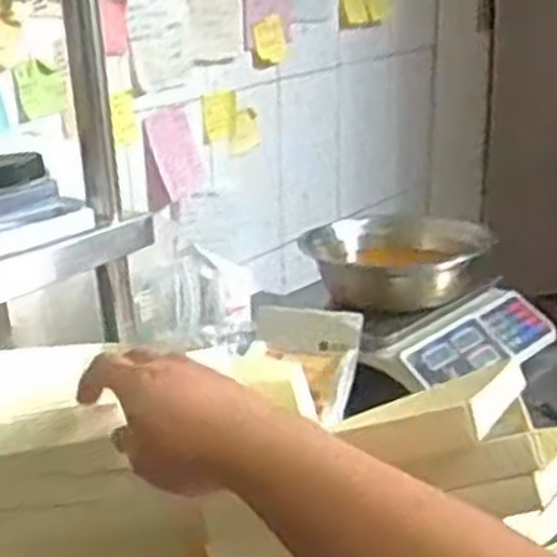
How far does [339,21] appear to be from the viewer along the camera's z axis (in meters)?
1.800

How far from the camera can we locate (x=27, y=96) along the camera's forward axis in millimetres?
1251

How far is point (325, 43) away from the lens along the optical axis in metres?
1.780

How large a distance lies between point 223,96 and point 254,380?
2.646ft

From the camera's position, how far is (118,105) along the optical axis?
1.367 meters

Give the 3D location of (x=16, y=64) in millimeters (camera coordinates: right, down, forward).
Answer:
(-337, -273, 1236)

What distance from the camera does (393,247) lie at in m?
1.433

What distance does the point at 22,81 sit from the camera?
124.5cm

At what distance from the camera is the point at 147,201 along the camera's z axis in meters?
1.437

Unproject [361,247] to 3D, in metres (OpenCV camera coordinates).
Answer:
(0.118, -0.042, 1.419)

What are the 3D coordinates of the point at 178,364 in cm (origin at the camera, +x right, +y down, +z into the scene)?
(-6.1, 5.2, 56.9)

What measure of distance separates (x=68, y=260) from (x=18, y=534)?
332 mm

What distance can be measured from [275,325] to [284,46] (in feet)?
2.095

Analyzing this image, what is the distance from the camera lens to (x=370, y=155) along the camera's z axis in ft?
6.547

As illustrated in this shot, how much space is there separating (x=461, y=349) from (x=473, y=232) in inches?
8.05

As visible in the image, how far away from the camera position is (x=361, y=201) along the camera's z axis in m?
1.967
